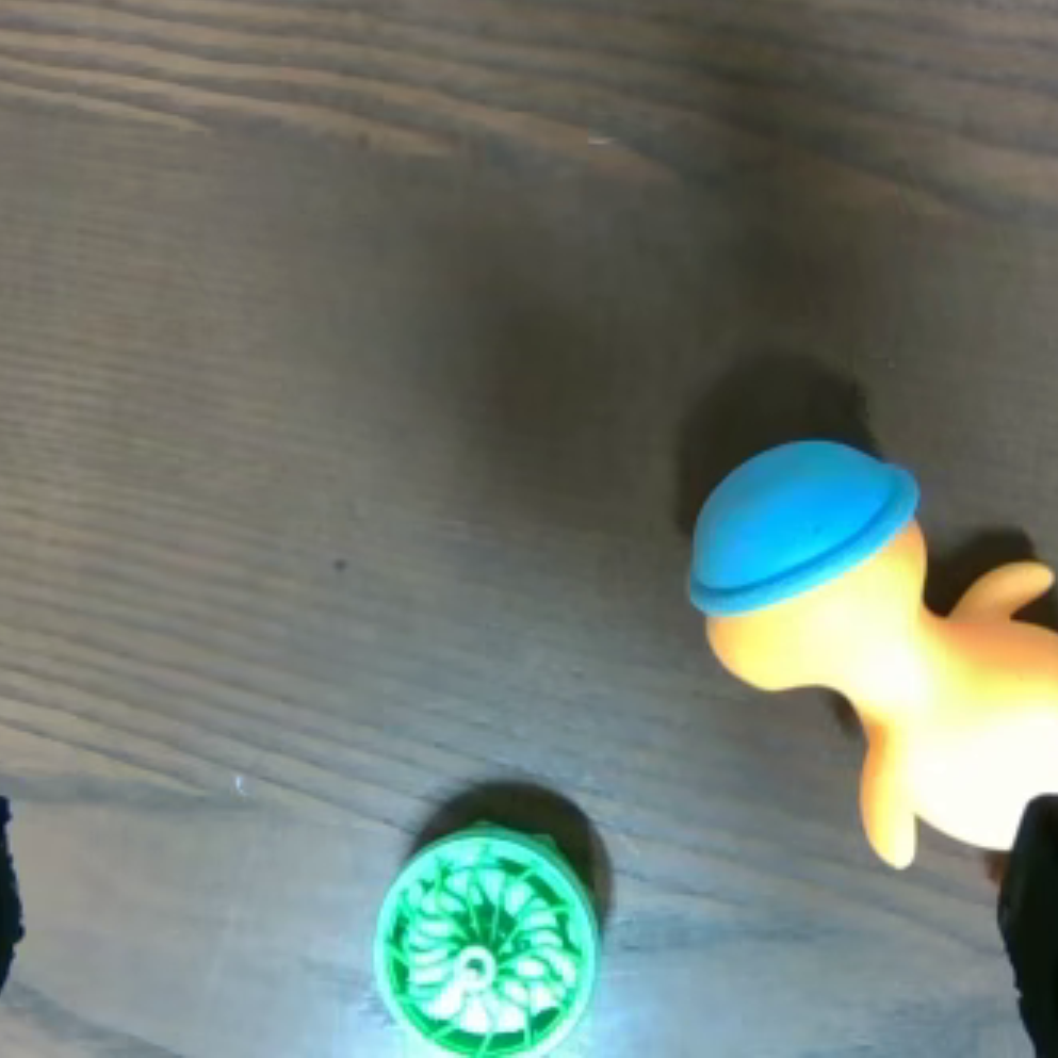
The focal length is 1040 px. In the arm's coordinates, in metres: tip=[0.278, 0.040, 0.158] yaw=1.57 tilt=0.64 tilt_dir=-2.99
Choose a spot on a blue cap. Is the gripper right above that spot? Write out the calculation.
Blue cap: pixel (810, 503)
Where the gripper would land: (564, 733)
Error right in the picture: about 0.053 m
Error up in the picture: about 0.051 m
Picture right, in the arm's axes = (cos(yaw), sin(yaw)) = (cos(1.57), sin(1.57)) = (0.001, 1.000)
Picture up, in the arm's axes = (-sin(yaw), cos(yaw)) = (-1.000, 0.001)
Move = error right * picture right + error up * picture up = 0.053 * (0.001, 1.000) + 0.051 * (-1.000, 0.001) = (-0.051, 0.053) m
Target = tip + move = (0.278, 0.040) + (-0.051, 0.053) = (0.227, 0.093) m
Distance to move = sqrt((-0.051)^2 + 0.053^2) = 0.074 m
Lined up (within 0.02 m)? 0.074 >= 0.02, so no
